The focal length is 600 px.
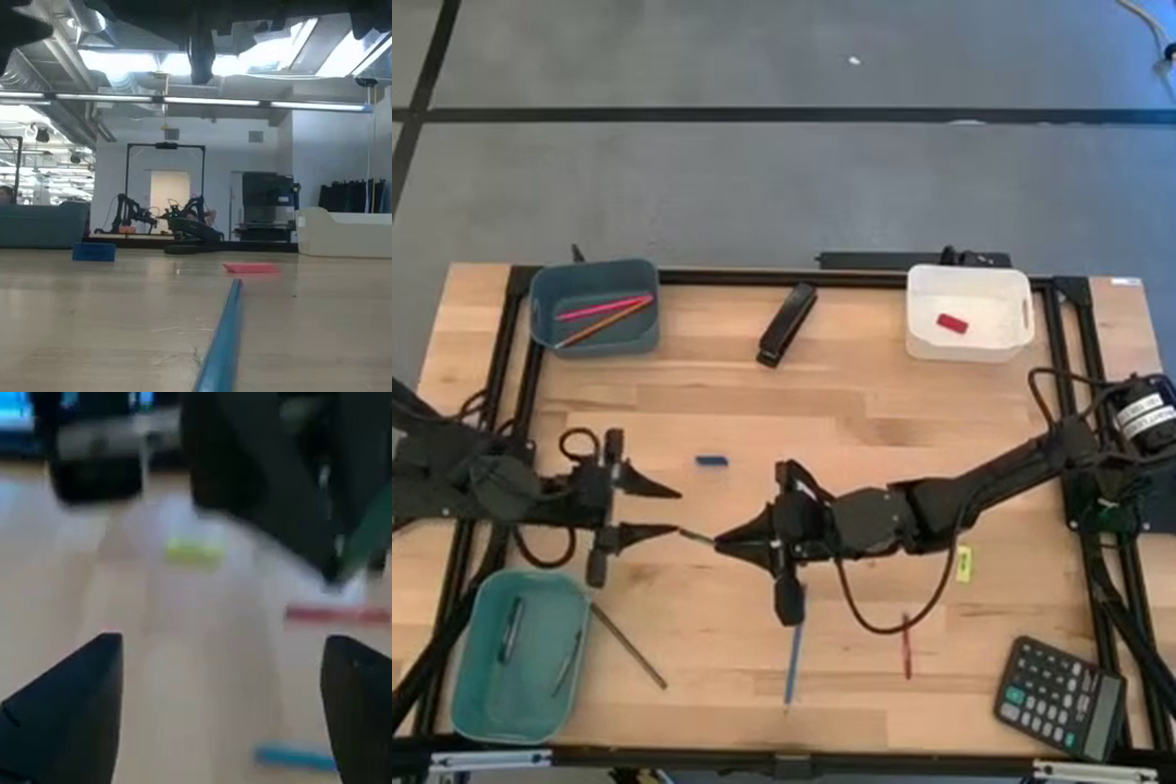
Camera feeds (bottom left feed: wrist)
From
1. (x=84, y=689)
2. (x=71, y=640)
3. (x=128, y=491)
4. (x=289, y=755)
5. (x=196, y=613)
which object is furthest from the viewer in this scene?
(x=196, y=613)

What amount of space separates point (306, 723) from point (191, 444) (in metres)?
0.240

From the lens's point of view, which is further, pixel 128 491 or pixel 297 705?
pixel 297 705

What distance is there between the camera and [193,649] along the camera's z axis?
43.6cm

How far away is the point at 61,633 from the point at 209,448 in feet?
0.901

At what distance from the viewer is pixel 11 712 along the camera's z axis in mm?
74

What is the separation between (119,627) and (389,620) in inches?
8.50

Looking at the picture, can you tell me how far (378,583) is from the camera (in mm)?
534

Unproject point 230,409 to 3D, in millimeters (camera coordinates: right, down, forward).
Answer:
(10, -55, 184)

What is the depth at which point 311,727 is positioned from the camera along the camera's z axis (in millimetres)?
383

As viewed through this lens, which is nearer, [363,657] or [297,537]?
[363,657]

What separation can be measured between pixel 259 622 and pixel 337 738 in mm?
371

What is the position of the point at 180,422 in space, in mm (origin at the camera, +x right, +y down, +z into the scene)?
(-5, -56, 199)

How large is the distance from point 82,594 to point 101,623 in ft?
0.140

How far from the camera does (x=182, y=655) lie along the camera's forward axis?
431 mm

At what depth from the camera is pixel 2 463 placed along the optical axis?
0.689m

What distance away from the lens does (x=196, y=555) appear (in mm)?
545

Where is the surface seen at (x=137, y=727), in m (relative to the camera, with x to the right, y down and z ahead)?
(-0.036, 0.085, 0.371)

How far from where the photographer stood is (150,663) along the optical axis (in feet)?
1.380

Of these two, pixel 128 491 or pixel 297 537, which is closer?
pixel 297 537

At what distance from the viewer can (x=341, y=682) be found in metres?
0.099

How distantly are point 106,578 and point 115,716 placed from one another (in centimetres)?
41.7

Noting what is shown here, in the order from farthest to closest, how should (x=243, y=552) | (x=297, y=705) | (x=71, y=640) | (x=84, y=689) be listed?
(x=243, y=552) → (x=71, y=640) → (x=297, y=705) → (x=84, y=689)
